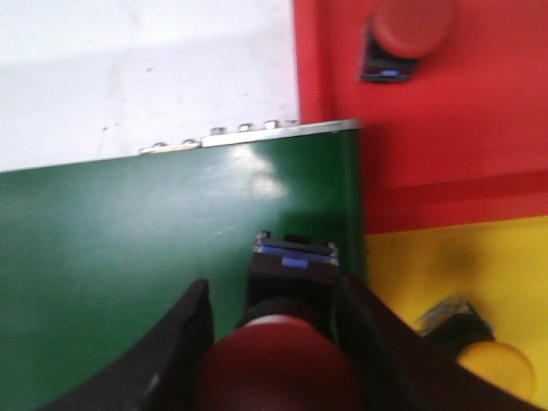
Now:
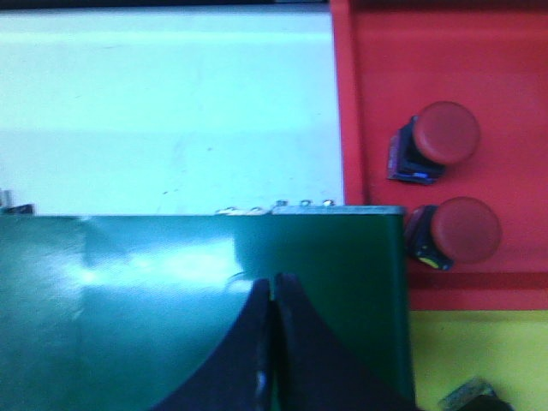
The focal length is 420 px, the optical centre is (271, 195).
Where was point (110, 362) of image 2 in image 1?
[51, 323]
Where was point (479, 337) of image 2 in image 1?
[462, 250]
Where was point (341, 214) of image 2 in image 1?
[283, 137]
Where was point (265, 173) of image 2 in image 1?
[210, 94]
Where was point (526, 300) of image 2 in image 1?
[512, 207]
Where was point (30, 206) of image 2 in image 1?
out of view
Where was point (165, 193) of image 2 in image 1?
[105, 129]
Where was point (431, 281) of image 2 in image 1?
[403, 196]
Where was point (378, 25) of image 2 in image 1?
out of view
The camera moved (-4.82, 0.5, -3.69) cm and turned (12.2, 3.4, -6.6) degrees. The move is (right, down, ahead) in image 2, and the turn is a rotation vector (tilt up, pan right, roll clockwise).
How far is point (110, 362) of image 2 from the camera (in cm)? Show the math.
Match in image 1: (51, 323)
Lens distortion: small
Without the rotation = (51, 323) rotated by (-12.2, -3.4, 6.6) degrees = (-24, 404)
Shift in x = -24 − 110 = -134 px
Pixels from centre = -24 − 271 = -295 px
Depth = (focal length × move right − pixels from centre × move ahead) / shift = (420 × (-4.82) − (-295) × (-3.69)) / (-134) = (-2024.4 − 1088.55) / (-134) = -3112.95 / (-134) = 23.2 cm
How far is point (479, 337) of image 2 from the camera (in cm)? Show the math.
Match in image 1: (462, 250)
Lens distortion: small
Without the rotation = (462, 250) rotated by (-12.2, -3.4, 6.6) degrees = (430, 364)
Shift in x = 430 − 479 = -49 px
Pixels from centre = 430 − 271 = 159 px
Depth = (focal length × move right − pixels from centre × move ahead) / shift = (420 × (-4.82) − 159 × (-3.69)) / (-49) = (-2024.4 − (-586.71)) / (-49) = -1437.69 / (-49) = 29.3 cm
